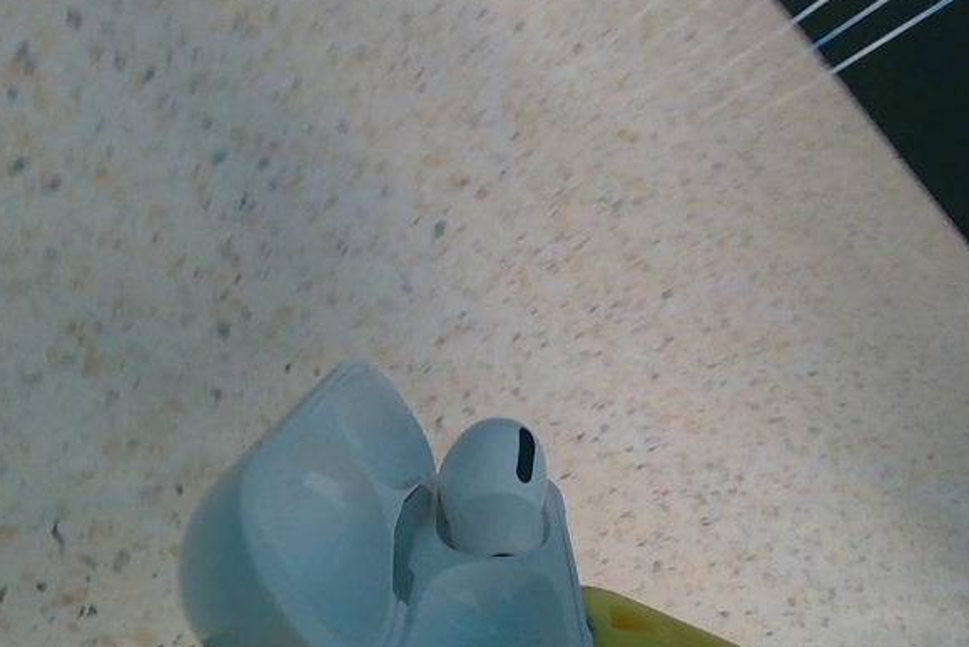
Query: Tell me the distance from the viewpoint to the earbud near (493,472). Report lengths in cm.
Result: Approx. 8.2 centimeters
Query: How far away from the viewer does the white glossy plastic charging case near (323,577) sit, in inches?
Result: Approx. 2.4 inches
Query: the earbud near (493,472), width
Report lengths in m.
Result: Approx. 0.015 meters
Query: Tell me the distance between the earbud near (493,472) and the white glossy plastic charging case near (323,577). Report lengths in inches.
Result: Approx. 1.1 inches
